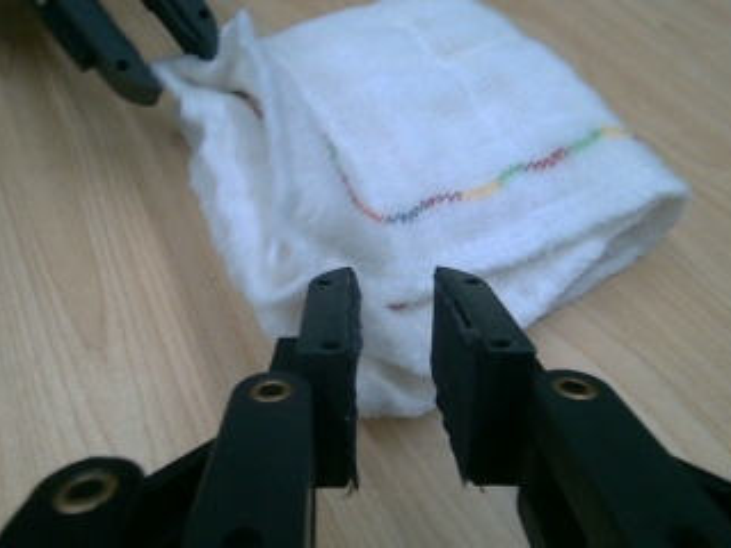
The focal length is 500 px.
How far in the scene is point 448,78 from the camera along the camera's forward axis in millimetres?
170

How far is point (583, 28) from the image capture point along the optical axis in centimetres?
25.0

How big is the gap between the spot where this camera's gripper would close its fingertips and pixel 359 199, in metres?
0.042

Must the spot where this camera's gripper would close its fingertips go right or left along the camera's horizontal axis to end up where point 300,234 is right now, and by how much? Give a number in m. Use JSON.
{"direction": "left", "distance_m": 0.023}

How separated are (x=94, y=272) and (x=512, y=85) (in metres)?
0.151

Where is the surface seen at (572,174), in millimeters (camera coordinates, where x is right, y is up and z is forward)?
(63, 31, 154)

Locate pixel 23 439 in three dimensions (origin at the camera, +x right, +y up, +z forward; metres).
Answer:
(-0.090, -0.044, 0.127)

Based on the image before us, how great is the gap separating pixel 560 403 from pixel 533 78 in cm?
13.6

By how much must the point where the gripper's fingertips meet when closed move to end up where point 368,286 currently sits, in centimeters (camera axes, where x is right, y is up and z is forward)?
(-0.5, 0.3, 0.8)

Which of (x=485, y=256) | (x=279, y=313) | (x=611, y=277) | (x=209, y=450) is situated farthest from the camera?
(x=611, y=277)

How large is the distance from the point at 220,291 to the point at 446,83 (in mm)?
102

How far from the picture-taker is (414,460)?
0.132m

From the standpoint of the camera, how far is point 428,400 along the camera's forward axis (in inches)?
4.84

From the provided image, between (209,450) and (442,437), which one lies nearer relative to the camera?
(209,450)

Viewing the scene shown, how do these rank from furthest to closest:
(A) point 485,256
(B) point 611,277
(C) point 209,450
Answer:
(B) point 611,277 → (A) point 485,256 → (C) point 209,450

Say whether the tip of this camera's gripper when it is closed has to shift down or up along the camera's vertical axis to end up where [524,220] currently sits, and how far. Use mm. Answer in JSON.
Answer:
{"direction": "up", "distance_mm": 22}

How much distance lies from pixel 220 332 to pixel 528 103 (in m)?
0.124

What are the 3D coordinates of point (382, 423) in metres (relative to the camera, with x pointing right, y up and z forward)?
(0.005, -0.040, 0.133)

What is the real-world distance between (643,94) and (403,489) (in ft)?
0.662

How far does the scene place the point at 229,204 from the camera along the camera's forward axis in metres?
0.139

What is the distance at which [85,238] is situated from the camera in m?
0.162

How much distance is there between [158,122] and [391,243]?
11.9 centimetres

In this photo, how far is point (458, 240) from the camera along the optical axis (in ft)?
0.475

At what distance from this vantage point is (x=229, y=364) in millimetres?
142

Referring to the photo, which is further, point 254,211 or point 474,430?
point 254,211

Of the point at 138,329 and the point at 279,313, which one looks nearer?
the point at 279,313

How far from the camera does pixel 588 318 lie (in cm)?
16.0
